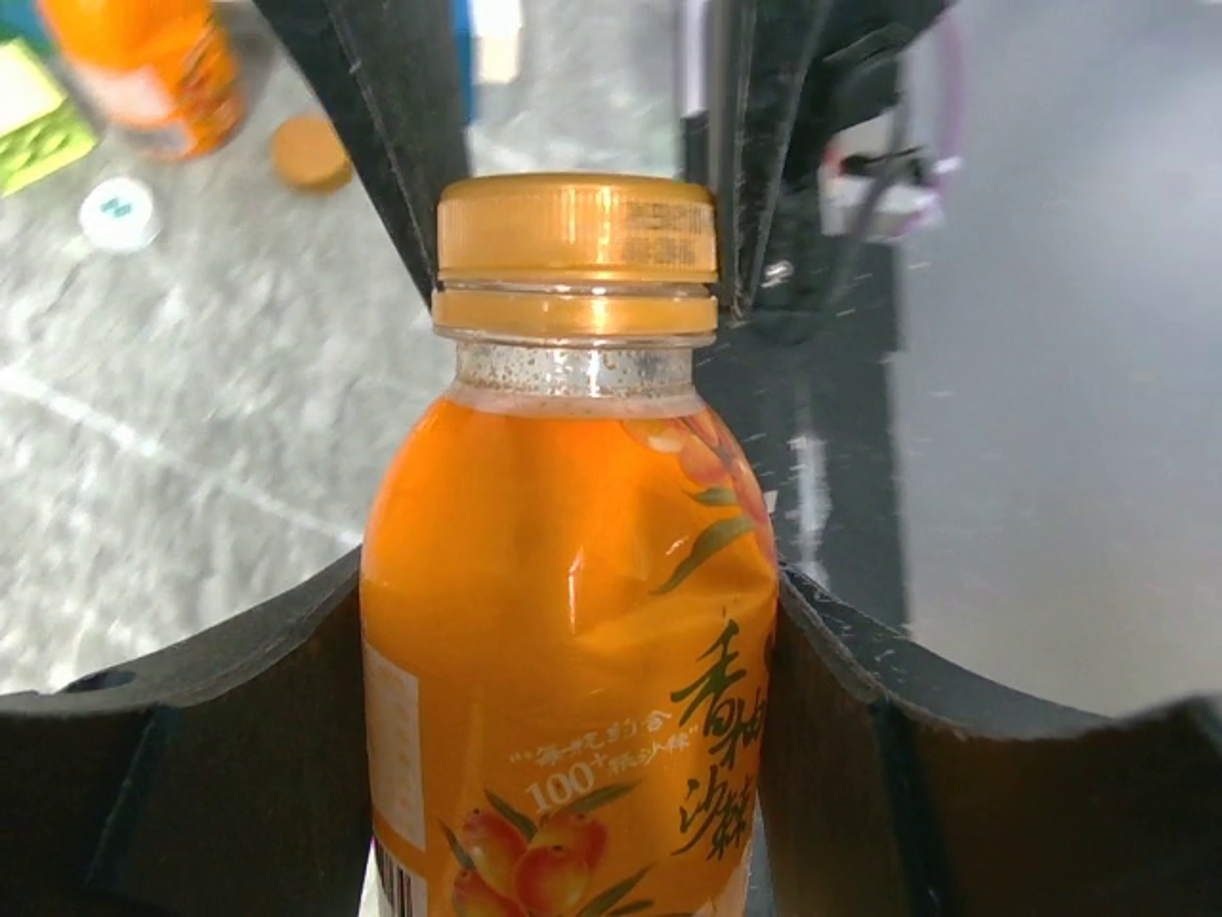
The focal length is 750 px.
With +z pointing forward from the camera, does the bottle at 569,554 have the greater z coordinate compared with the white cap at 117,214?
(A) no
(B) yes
(A) no
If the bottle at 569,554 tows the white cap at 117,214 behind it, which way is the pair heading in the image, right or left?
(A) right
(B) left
(A) right
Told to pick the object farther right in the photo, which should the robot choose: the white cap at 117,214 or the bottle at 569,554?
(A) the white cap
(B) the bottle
(B) the bottle
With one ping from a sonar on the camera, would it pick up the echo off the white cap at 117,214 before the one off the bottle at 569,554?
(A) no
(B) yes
(A) no
